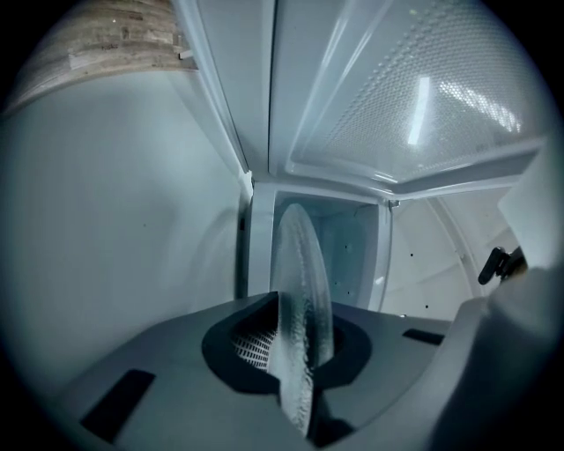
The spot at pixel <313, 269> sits 78 mm from the camera.
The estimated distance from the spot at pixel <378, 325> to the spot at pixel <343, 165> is 129 mm.
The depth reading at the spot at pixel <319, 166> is 125 mm.
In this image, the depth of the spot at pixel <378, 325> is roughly 46 mm.
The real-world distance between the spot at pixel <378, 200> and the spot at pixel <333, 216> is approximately 166 mm.
